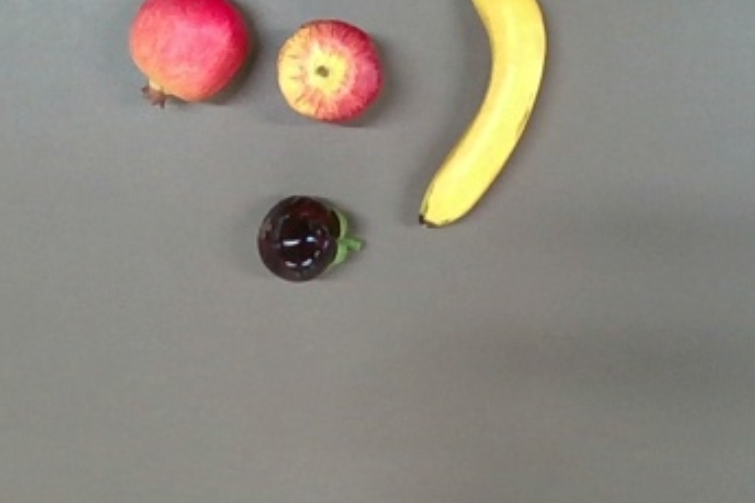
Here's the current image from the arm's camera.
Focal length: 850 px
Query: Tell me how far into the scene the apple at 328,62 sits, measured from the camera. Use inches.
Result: 22.2 inches
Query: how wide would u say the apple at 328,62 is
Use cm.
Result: 6.9 centimeters
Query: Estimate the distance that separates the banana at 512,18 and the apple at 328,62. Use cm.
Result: 12.9 centimeters
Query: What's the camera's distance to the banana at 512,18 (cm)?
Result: 57.4 centimeters
